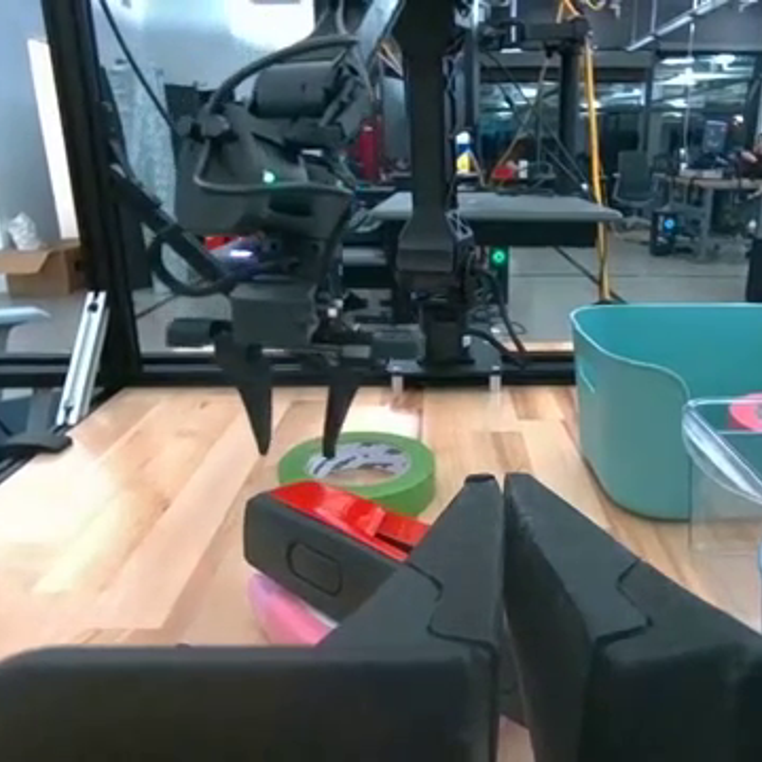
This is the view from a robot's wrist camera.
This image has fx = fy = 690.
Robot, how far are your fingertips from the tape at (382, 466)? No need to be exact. 17 inches
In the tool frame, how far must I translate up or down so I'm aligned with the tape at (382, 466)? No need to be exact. down by 7 inches
